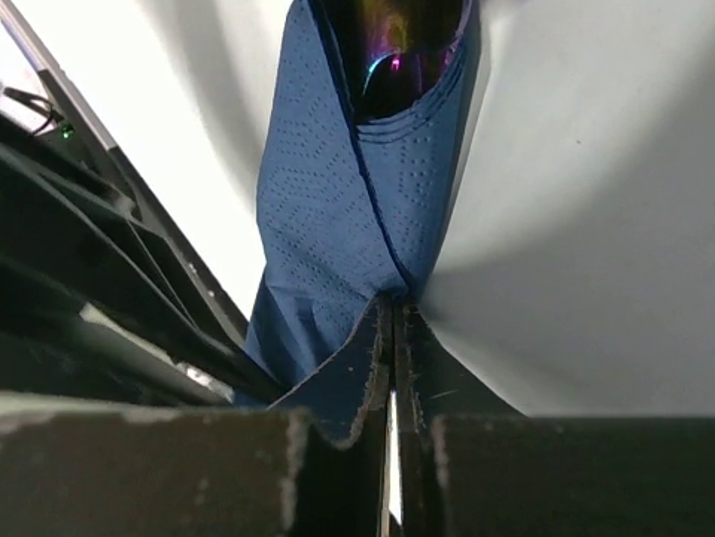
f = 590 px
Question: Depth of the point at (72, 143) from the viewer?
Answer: 53.6 centimetres.

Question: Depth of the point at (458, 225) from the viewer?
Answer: 11.2 centimetres.

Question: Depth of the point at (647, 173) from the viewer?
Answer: 7.1 centimetres.

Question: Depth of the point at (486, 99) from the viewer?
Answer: 8.8 centimetres.

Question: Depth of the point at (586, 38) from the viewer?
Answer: 6.8 centimetres.

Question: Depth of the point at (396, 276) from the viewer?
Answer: 13.2 centimetres.

